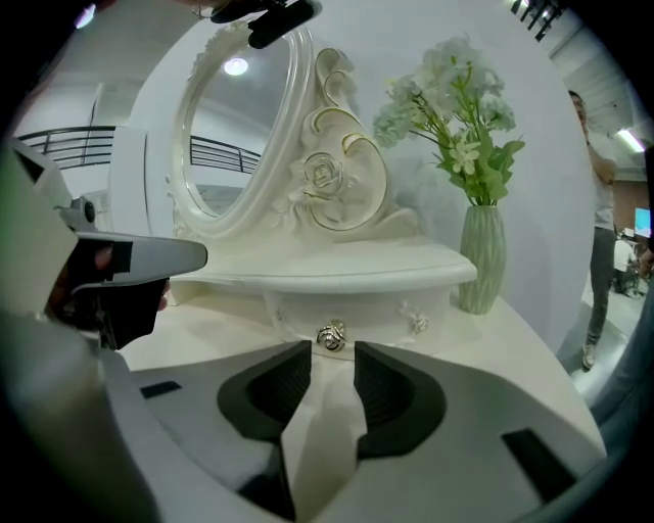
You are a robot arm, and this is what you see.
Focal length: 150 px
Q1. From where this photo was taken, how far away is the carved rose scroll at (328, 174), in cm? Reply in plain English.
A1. The estimated depth of the carved rose scroll at (328, 174) from the camera is 18.0 cm.

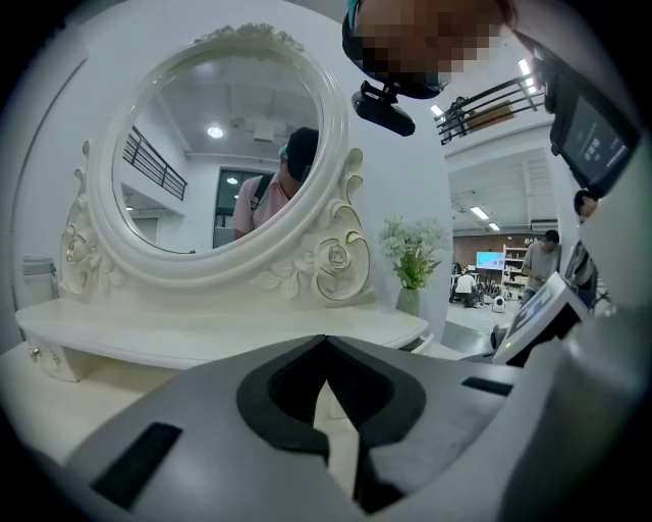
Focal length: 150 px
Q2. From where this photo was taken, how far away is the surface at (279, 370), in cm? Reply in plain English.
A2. The estimated depth of the surface at (279, 370) from the camera is 6.2 cm.

